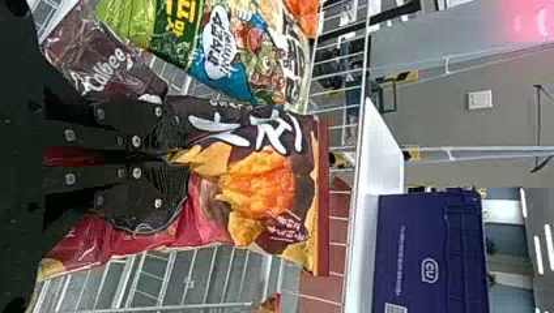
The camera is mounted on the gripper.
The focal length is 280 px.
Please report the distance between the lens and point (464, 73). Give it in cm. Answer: Its depth is about 192.9 centimeters.
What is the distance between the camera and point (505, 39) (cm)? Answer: Its depth is about 150.1 centimeters.
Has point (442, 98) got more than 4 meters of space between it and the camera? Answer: No
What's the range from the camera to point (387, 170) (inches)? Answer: I'd say 46.6 inches.
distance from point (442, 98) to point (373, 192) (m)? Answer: ~1.335 meters
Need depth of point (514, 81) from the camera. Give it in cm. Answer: Depth: 174.3 centimeters.
